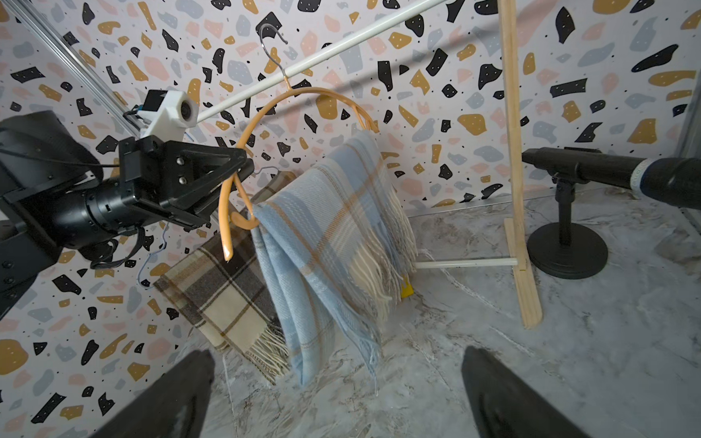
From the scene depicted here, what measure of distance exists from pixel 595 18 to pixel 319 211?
19.38 inches

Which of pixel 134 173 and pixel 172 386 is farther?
pixel 134 173

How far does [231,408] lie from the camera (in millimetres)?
576

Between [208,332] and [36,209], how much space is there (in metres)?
0.372

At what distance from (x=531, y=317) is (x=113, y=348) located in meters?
0.949

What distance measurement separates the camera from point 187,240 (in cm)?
87.9

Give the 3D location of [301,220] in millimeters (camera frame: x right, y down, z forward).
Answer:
(-57, 1, 304)

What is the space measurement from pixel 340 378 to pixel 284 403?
131mm

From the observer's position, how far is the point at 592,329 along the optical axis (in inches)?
16.32

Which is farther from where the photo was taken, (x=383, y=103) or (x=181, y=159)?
(x=383, y=103)

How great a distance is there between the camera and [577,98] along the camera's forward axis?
1.582 feet

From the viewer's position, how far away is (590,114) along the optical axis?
0.493 m

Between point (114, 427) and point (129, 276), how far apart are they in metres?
0.878

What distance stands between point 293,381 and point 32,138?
526 mm

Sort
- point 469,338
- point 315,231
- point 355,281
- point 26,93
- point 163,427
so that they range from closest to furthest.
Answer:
point 163,427 → point 315,231 → point 355,281 → point 469,338 → point 26,93

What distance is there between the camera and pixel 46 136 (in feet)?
0.734

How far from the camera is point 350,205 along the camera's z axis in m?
0.373

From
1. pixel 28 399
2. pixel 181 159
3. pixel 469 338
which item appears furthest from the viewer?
pixel 28 399

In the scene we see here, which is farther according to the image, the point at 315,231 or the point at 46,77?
the point at 46,77

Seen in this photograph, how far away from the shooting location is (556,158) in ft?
1.209

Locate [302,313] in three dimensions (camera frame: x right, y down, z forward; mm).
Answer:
(-54, 97, 297)

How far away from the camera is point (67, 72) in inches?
25.42

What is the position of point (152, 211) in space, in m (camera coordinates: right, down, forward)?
(-0.191, -0.007, 0.249)
